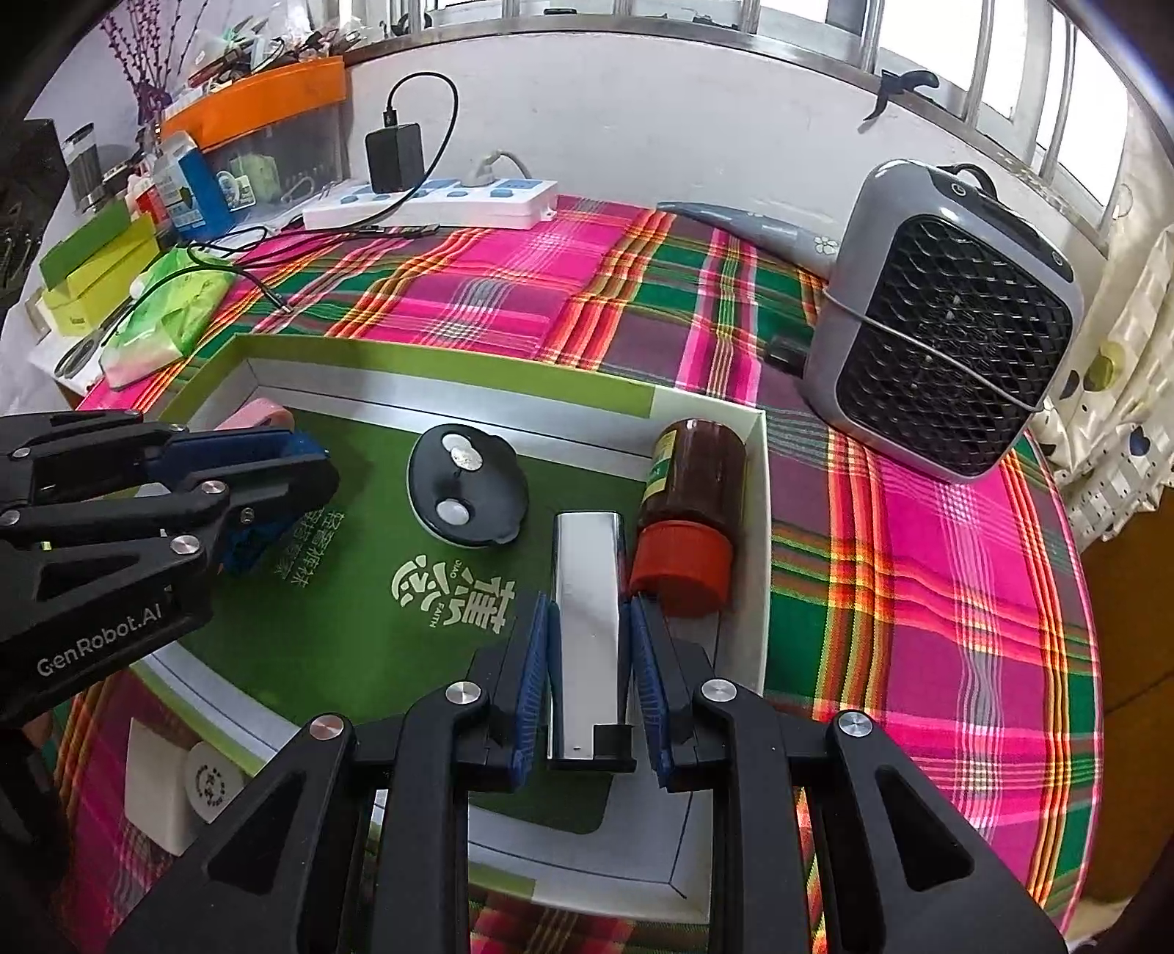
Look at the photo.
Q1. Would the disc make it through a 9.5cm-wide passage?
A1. Yep

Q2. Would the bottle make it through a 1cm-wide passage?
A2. Nope

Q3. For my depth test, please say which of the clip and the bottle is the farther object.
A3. The clip

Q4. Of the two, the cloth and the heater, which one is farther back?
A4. The cloth

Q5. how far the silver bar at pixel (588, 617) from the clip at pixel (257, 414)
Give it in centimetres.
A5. 15.1cm

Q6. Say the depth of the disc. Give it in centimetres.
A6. 13.4cm

